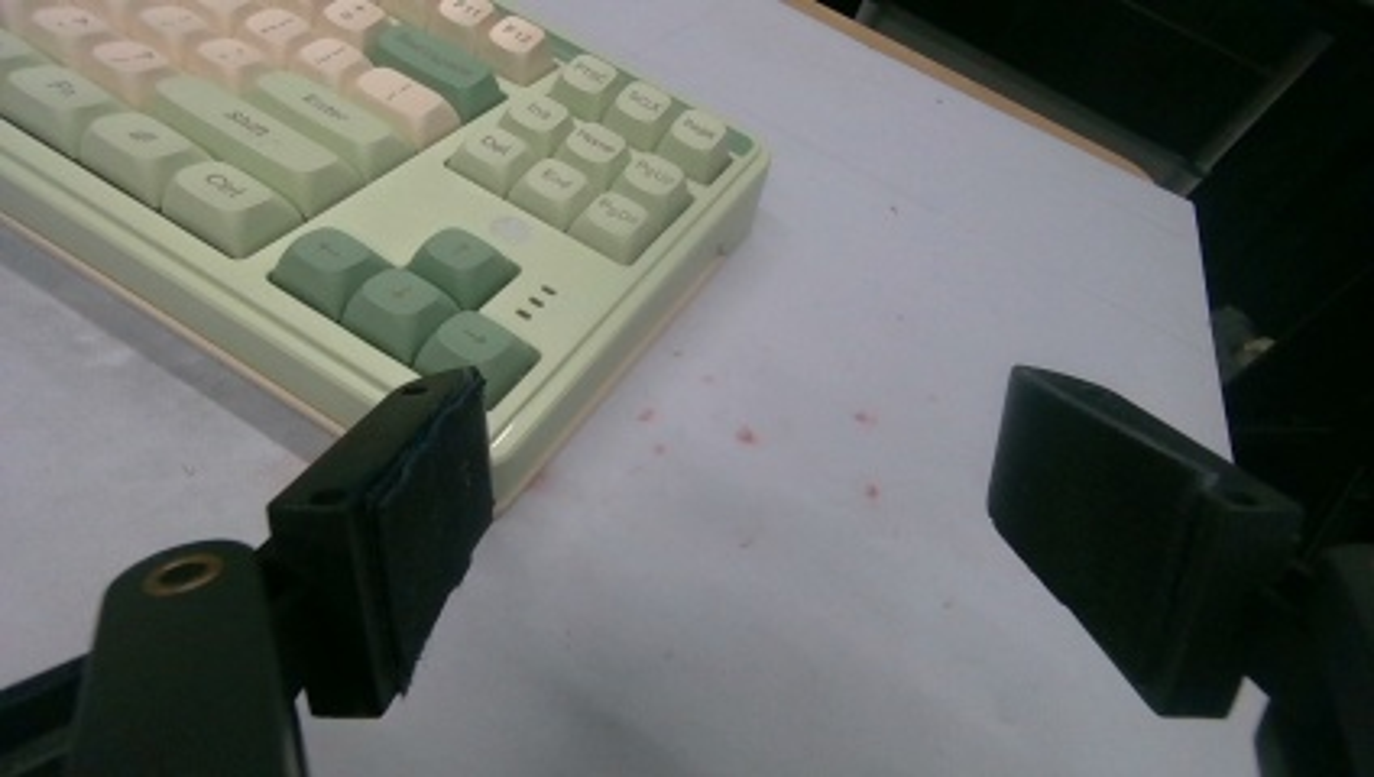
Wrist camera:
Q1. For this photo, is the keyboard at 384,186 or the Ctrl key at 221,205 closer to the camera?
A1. Ctrl key

